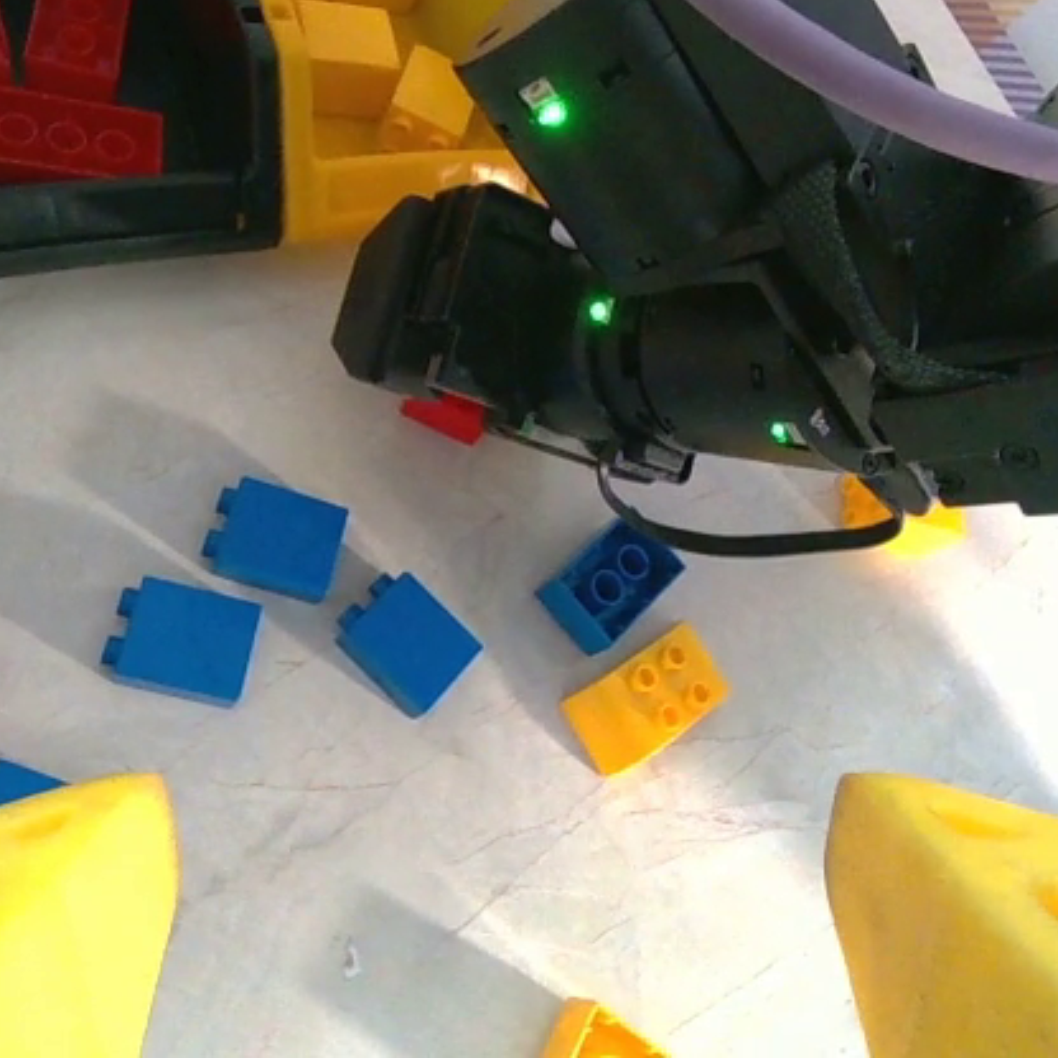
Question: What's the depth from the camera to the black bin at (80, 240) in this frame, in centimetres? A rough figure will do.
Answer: 33 centimetres

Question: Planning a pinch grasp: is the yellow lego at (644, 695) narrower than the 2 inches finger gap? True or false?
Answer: True

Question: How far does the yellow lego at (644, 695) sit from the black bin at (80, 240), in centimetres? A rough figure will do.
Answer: 25 centimetres

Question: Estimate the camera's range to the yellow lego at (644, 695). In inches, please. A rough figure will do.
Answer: 14 inches

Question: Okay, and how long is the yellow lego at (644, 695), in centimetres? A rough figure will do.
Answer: 6 centimetres

